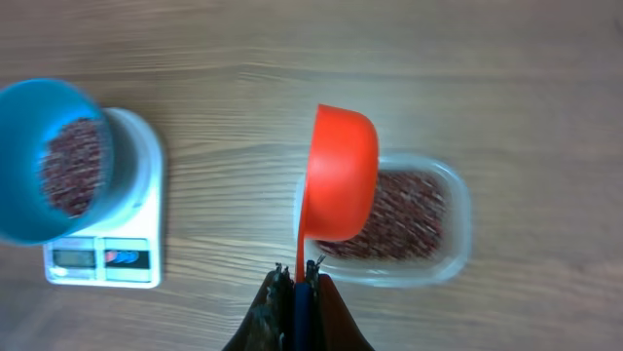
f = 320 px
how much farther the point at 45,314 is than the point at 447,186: 11.3 centimeters.
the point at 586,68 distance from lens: 34.1 centimeters.
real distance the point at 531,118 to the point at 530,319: 21.7 centimeters.
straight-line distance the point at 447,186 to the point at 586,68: 21.6 centimeters.
